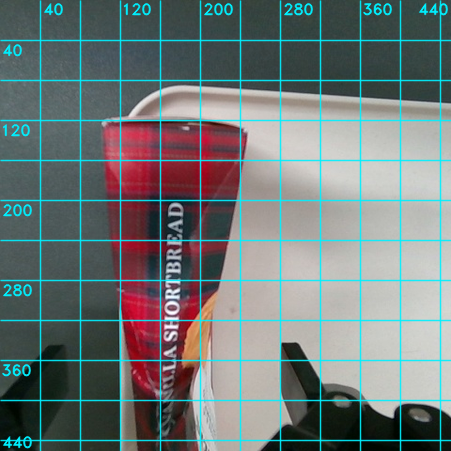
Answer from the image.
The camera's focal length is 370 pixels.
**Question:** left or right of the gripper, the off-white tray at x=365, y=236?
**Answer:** Right.

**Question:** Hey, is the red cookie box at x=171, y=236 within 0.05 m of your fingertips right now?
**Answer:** No.

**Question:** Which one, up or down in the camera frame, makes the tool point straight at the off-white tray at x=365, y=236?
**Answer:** Up.

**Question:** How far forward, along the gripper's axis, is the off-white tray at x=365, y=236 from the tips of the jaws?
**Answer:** 0.069 m.

